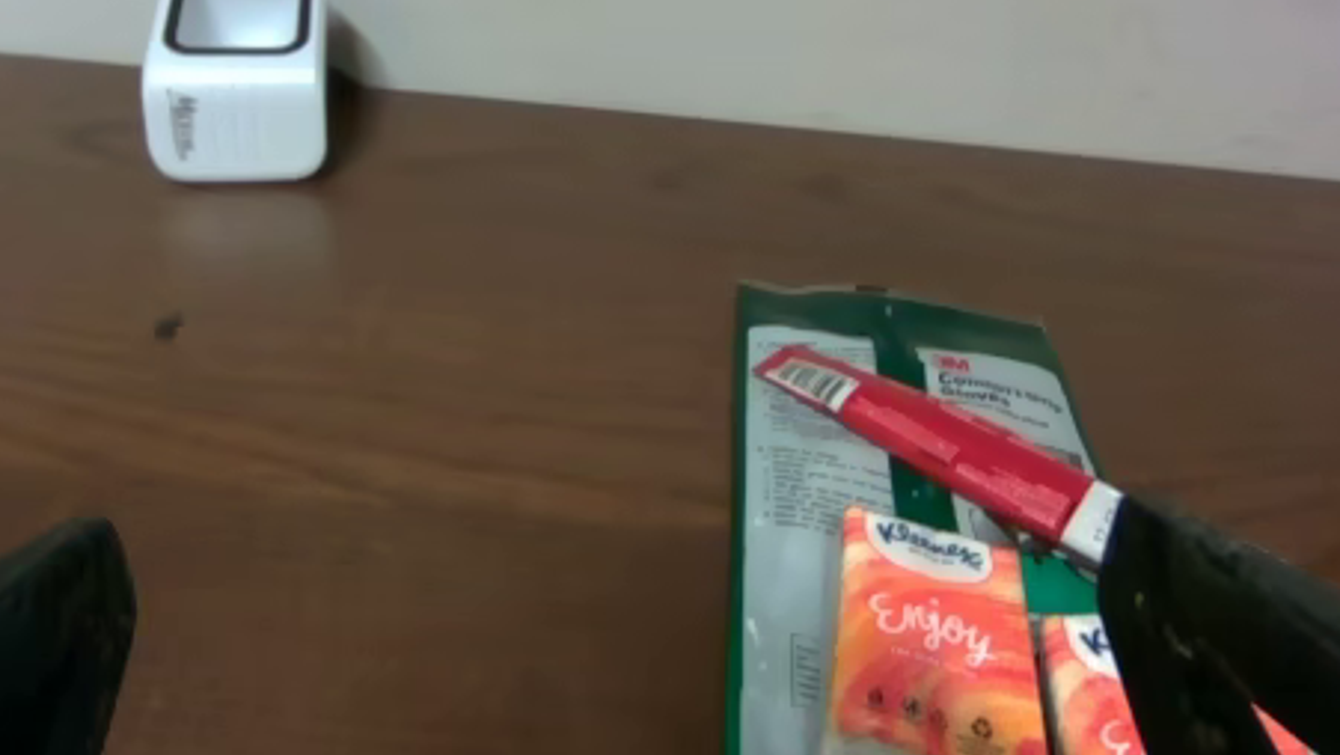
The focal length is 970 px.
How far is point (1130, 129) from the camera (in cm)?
60.1
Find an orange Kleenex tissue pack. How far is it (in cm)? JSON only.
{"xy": [934, 714], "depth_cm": 22.5}
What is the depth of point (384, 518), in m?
0.318
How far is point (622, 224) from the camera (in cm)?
49.6
